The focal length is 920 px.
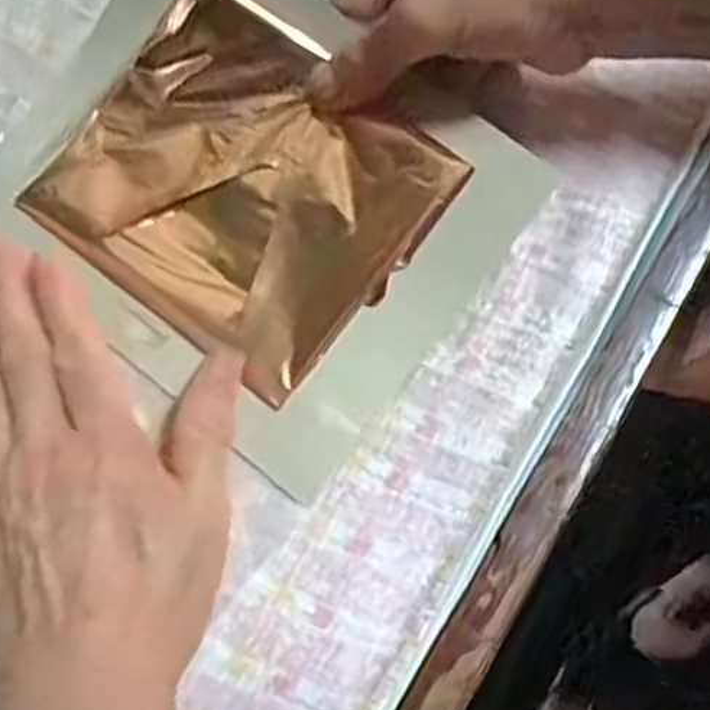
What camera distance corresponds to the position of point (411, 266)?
1.226 ft

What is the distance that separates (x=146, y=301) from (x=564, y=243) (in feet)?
0.566

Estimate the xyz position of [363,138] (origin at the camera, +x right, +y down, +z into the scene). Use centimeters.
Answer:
(0.4, -8.7, 37.7)

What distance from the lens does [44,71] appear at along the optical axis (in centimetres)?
40.7

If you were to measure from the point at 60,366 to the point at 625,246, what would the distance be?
230 mm

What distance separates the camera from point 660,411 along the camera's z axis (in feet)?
1.712

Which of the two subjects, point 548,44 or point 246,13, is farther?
point 246,13

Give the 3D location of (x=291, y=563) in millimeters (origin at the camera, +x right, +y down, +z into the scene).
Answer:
(-24, 79, 347)

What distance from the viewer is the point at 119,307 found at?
1.237 ft

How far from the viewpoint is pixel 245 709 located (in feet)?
1.075

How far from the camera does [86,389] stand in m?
0.351

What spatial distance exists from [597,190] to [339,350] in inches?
5.02

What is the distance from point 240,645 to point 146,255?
16.0cm

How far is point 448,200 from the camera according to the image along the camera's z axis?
369 mm

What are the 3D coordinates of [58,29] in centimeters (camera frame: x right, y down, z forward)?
(-12.8, -14.1, 41.7)

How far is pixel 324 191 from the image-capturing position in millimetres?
376

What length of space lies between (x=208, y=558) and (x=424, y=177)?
17.0 cm

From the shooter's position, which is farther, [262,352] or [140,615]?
[262,352]

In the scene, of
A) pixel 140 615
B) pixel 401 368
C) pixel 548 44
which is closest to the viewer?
pixel 140 615

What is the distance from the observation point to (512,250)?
38.1cm

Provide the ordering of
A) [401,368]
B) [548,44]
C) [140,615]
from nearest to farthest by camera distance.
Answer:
1. [140,615]
2. [548,44]
3. [401,368]

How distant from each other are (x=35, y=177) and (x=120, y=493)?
0.493 ft

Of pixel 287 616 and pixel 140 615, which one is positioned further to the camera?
pixel 287 616
